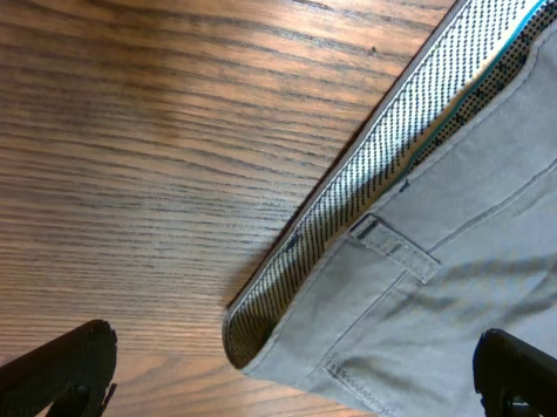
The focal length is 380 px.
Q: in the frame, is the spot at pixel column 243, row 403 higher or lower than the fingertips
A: In the frame, the spot at pixel column 243, row 403 appears lower than the fingertips.
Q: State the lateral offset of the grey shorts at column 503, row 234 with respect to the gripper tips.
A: 8.1 centimetres to the right, roughly.
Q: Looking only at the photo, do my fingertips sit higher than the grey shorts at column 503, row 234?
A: No.
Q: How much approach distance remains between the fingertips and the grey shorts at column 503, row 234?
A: Approx. 5.7 centimetres.
